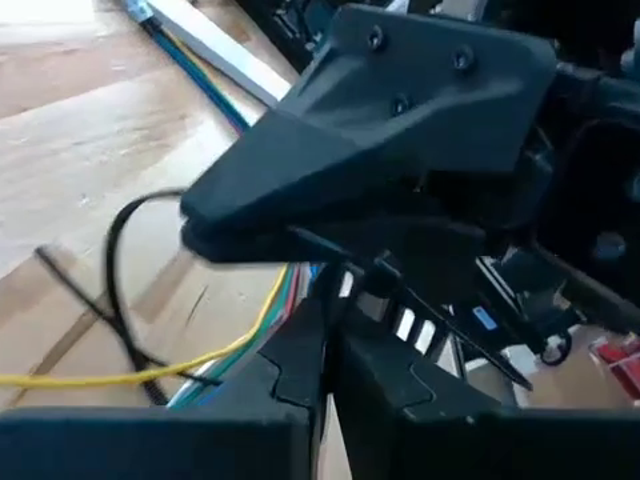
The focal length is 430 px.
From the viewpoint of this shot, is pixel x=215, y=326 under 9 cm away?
nope
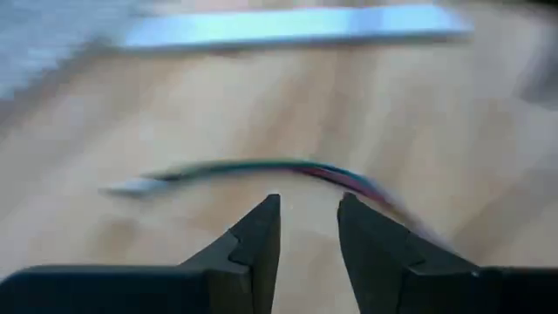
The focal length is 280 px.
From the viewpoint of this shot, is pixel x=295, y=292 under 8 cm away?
nope
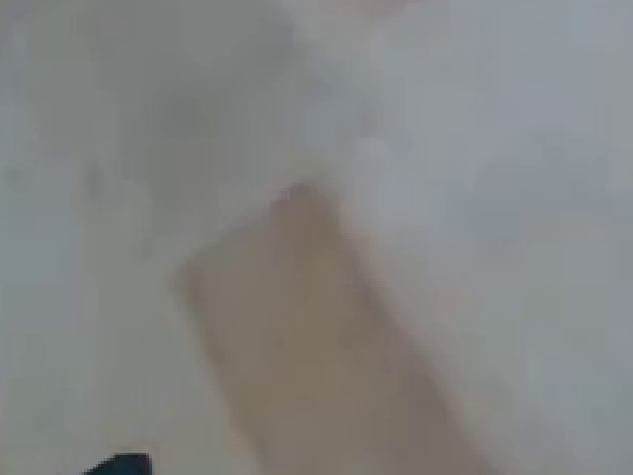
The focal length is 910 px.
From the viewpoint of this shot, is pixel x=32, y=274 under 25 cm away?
yep
